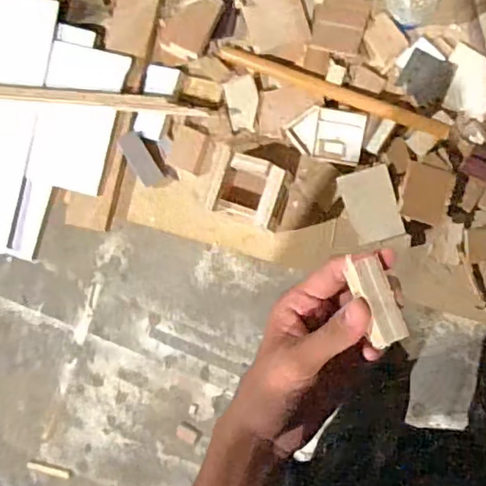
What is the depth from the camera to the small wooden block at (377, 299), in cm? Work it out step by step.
Edge pixels: (357, 254), (393, 346)
Physical size across the line of sight ≈ 6.0 cm
Size in the image = √((393 − 357)² + (346 − 254)²) = 99 px
Focal length ≈ 550 px
Depth = focal length × physical size ÷ size in the image = 550 × 6.0 ÷ 99 = 33.3 cm
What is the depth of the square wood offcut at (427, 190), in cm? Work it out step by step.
Edge pixels: (433, 164), (417, 223)
Physical size across the line of sight ≈ 7.9 cm
Size in the image = √((433 − 417)² + (223 − 164)²) = 61 px
Depth = focal length × physical size ÷ size in the image = 550 × 7.9 ÷ 61 = 71.2 cm
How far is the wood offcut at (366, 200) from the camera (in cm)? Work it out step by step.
Edge pixels: (358, 169), (382, 242)
Physical size across the line of sight ≈ 10.1 cm
Size in the image = √((382 − 358)² + (242 − 169)²) = 77 px
Depth = focal length × physical size ÷ size in the image = 550 × 10.1 ÷ 77 = 72.1 cm
